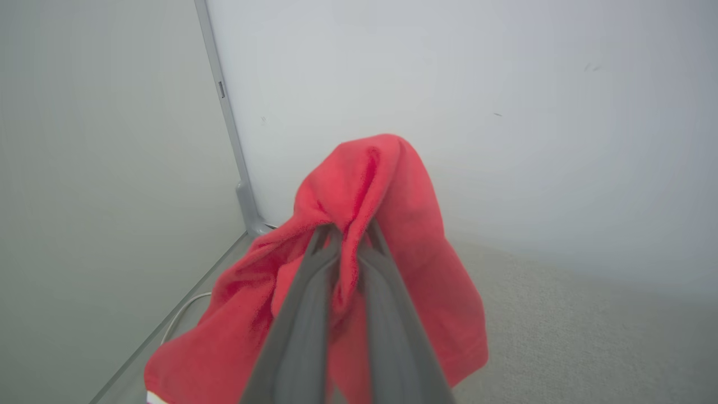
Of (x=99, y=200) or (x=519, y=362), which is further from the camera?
(x=99, y=200)

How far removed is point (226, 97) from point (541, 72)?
639 mm

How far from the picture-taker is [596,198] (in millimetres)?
467

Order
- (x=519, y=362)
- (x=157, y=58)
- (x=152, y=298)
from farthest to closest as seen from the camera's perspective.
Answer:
(x=152, y=298)
(x=157, y=58)
(x=519, y=362)

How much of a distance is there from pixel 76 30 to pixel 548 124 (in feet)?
2.366

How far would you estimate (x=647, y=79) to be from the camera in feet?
1.187

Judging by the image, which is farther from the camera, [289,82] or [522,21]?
[289,82]

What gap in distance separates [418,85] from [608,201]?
390 mm

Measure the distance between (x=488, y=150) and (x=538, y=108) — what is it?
0.103 meters

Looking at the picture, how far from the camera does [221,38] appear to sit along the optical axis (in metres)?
0.624

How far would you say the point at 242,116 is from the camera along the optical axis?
2.379ft

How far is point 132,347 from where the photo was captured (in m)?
0.533

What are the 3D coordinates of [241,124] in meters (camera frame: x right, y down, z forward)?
(-0.311, -0.184, 0.740)

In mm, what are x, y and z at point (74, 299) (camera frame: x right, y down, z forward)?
(-448, 170, 412)

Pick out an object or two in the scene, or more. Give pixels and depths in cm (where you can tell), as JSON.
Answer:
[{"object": "grey corner post", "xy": [229, 129], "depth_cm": 67.8}, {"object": "red garment", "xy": [393, 224]}]

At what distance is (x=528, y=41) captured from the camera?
1.314 feet

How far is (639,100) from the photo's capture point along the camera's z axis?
377mm

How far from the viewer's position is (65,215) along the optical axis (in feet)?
1.253
